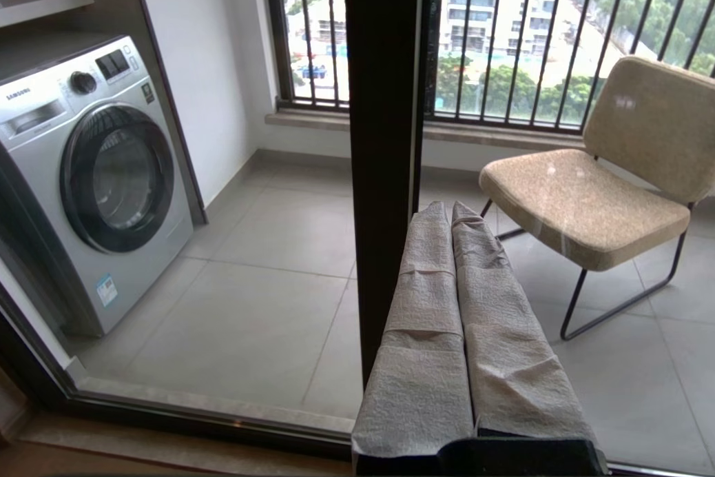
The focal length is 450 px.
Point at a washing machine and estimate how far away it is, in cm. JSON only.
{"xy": [62, 95], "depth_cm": 117.1}
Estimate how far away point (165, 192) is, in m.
1.60
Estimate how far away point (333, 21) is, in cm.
199.5
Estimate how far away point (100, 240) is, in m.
1.32
